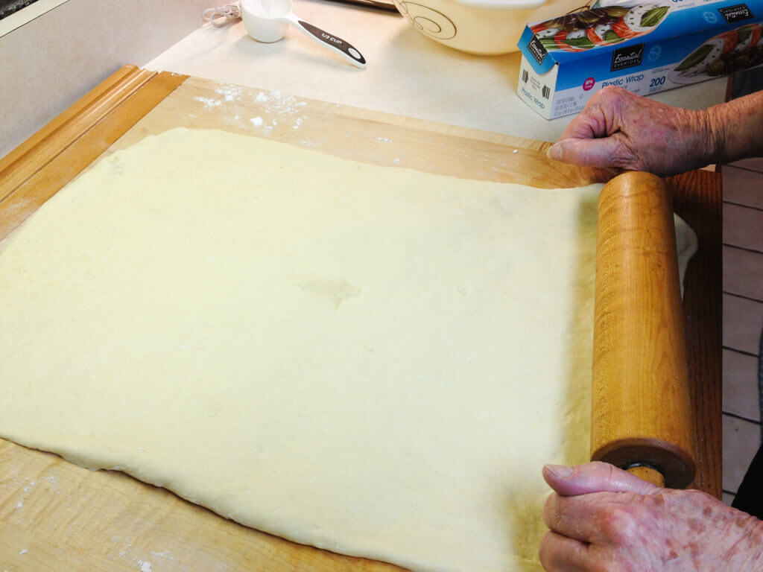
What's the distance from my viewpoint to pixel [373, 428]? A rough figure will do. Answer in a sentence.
The distance from the camera to pixel [373, 428] is 0.62 m.
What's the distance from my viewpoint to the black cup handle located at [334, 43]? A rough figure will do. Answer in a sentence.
The distance from the camera to the black cup handle located at [334, 43] is 0.98 m.
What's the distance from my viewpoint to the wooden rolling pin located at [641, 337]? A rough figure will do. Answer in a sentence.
The distance from the camera to the wooden rolling pin located at [641, 337] is 0.61 m.
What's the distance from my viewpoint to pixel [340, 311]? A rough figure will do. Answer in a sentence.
The distance from the camera to pixel [340, 311] is 0.68 m.
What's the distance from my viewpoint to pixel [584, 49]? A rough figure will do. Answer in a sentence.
The distance from the camera to pixel [584, 49] is 0.83 m.
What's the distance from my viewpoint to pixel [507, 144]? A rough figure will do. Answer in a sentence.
The distance from the camera to pixel [507, 144] is 0.84 m.
